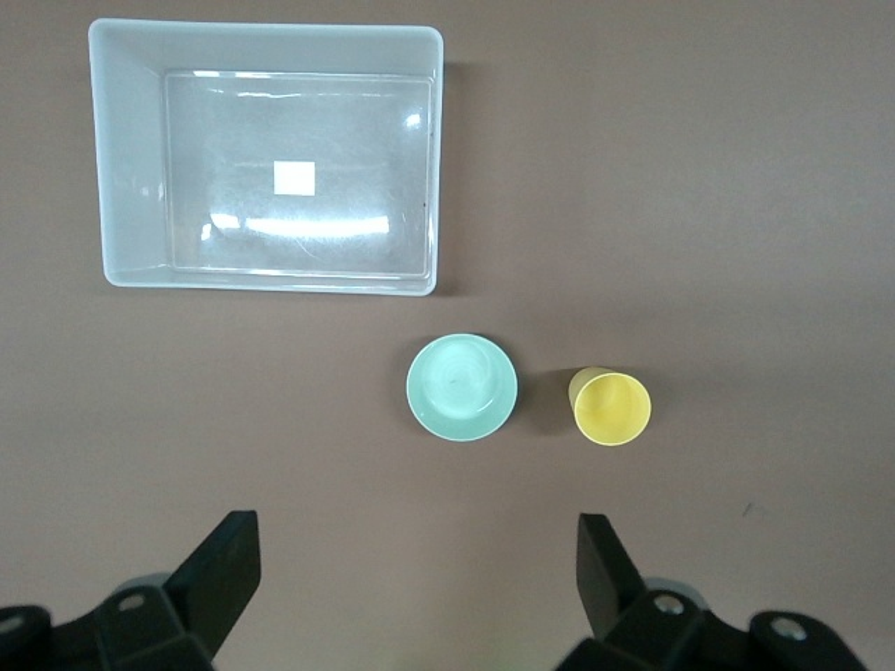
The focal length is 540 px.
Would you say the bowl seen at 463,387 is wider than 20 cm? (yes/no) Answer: No.
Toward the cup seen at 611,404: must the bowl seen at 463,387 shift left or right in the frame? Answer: Right.
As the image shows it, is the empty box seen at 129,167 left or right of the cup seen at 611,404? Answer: Left.
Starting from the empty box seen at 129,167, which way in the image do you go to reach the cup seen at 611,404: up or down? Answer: Down.
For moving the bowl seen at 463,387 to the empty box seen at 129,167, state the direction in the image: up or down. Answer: Up.
